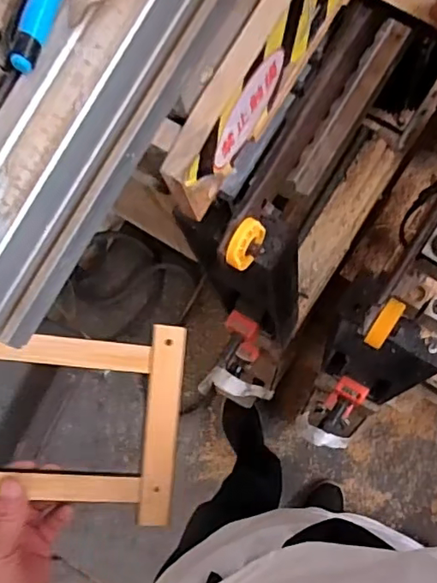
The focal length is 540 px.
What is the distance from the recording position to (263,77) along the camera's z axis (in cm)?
49.8

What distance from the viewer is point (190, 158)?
0.454m

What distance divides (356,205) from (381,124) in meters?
0.135

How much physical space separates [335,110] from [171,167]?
34.2 cm

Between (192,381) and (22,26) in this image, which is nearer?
(22,26)

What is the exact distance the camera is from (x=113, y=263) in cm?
168.0

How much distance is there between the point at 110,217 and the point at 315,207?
85.3cm

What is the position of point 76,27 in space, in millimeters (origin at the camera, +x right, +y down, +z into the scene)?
(-68, -121, 313)

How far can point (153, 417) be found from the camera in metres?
0.476

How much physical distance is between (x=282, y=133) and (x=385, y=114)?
0.512 metres

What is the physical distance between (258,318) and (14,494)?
559 millimetres

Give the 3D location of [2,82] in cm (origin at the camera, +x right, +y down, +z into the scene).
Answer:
(-10.5, -9.5, 30.9)

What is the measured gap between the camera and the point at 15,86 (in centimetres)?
30.9

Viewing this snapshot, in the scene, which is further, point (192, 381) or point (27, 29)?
point (192, 381)

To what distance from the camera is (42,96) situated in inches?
12.06

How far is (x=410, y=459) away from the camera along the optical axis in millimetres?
1396

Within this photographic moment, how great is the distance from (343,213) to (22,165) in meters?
0.821

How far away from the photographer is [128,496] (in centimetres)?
46.3

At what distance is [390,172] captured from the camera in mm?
1103

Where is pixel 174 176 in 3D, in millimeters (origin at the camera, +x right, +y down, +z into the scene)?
(-31, -79, 453)
